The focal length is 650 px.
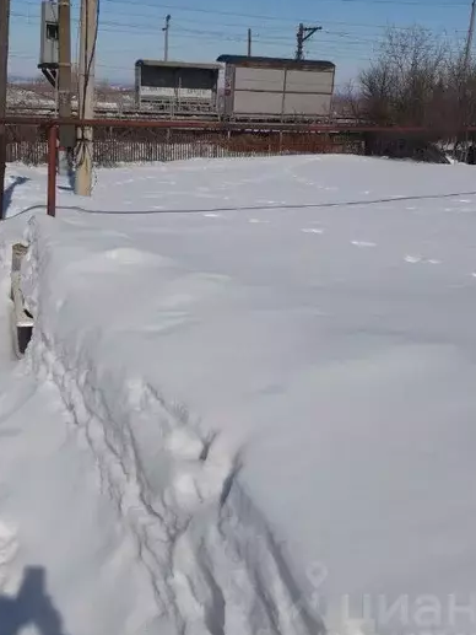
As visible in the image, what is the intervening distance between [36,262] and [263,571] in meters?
4.32

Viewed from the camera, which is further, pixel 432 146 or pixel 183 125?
pixel 432 146

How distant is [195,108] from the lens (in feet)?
128

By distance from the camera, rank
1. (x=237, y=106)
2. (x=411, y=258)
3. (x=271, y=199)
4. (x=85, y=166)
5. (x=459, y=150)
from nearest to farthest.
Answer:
1. (x=411, y=258)
2. (x=85, y=166)
3. (x=271, y=199)
4. (x=459, y=150)
5. (x=237, y=106)

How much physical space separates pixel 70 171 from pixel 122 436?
15200 millimetres

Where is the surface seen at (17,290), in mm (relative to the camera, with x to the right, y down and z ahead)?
(-1962, -244, 5695)

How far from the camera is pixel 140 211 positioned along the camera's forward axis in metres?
9.91

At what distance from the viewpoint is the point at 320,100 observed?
38305 mm

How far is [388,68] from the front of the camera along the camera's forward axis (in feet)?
93.3

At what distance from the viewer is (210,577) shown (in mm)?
2274

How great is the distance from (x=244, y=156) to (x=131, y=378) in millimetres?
20574

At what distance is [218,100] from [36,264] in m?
37.0

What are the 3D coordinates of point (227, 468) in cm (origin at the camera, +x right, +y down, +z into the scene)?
(-4, 57, 254)

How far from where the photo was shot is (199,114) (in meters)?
37.2

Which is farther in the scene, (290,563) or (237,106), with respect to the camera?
(237,106)

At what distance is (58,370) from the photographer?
4210mm

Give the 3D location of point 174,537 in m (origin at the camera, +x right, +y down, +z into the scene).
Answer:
(-0.25, 0.84, 2.57)

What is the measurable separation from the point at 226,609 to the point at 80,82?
348 inches

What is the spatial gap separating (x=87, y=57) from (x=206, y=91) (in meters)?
33.1

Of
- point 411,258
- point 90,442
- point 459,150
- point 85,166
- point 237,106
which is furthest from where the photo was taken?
point 237,106

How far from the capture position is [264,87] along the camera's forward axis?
36.6m

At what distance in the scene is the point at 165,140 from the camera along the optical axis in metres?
22.3
